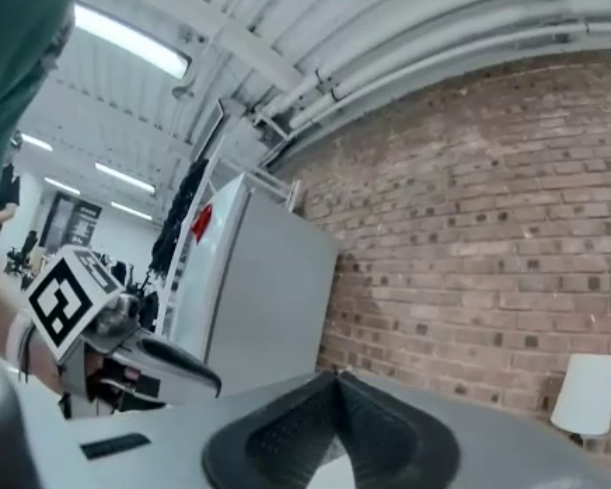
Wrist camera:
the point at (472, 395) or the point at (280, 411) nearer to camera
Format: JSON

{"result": "point at (280, 411)"}

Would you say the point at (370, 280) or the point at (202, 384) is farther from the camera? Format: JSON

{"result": "point at (370, 280)"}

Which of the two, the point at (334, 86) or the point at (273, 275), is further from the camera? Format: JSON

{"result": "point at (334, 86)"}

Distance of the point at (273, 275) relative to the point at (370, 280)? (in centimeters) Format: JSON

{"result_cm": 42.0}

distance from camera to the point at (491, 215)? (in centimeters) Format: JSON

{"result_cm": 58.1}

